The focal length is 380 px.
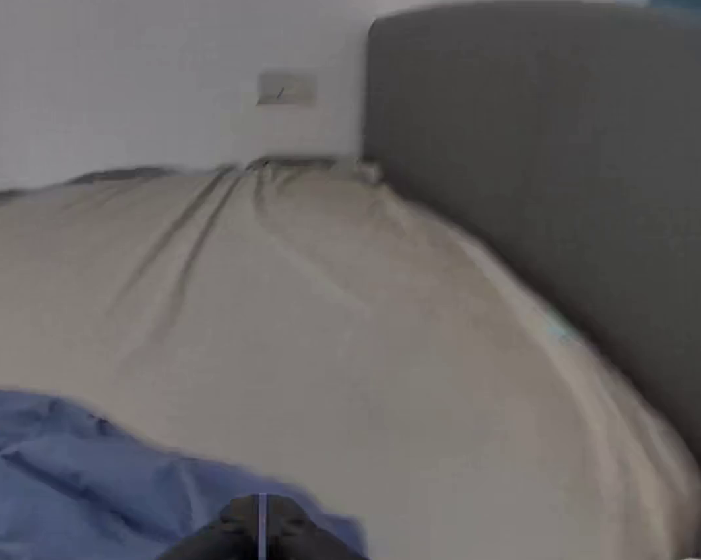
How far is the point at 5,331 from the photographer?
13.34 inches

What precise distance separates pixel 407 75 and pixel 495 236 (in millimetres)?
508

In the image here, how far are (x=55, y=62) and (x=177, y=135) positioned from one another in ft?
1.50

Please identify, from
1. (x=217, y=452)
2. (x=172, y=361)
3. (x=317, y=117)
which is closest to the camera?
(x=217, y=452)

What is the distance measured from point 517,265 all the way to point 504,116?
26.4 cm

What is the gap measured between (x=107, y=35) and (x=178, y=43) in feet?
0.69

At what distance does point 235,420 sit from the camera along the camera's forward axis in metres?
0.31

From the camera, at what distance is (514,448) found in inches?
13.20

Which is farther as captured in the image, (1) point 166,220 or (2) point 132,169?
(2) point 132,169

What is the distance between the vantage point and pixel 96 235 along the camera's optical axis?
597 millimetres

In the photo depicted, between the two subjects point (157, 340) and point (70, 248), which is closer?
point (157, 340)

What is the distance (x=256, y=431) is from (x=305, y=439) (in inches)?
1.75

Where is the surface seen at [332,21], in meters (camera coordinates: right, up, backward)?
(-0.008, 0.809, -1.017)

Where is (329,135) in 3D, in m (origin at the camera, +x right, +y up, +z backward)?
(-0.051, 0.480, -1.206)

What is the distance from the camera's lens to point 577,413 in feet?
1.28

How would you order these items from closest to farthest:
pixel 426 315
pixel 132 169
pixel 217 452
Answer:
pixel 217 452
pixel 426 315
pixel 132 169

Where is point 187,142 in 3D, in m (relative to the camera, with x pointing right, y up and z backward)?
(-0.479, 0.445, -1.051)

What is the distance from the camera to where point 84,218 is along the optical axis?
0.67m

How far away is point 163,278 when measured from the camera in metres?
0.49

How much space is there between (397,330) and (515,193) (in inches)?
13.97

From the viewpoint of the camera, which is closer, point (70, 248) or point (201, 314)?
point (201, 314)

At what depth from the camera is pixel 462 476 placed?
300 mm

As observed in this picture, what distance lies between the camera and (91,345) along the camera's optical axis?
1.147ft
